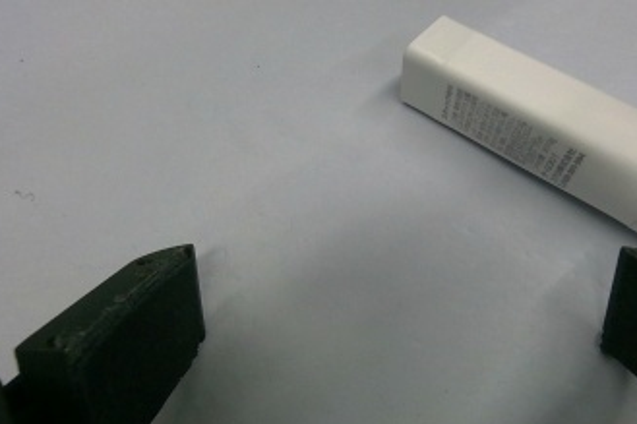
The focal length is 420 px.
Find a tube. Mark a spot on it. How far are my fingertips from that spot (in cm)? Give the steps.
Where the fingertips would meet: pixel (401, 260), depth ≈ 11.4 cm
Tube: pixel (576, 146), depth ≈ 9.7 cm
Forward = object depth - fingertip depth = 9.7 - 11.4 = -1.7 cm
Right of the fingertips ≈ 3.9 cm
Down from the fingertips ≈ -2.8 cm
Straight-line distance = √(forward² + right² + down²) = √((-1.7)² + 3.9² + (-2.8)²) = 5.1 cm
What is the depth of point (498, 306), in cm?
10.1
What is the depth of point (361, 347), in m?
0.10
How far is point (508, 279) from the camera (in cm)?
10.4
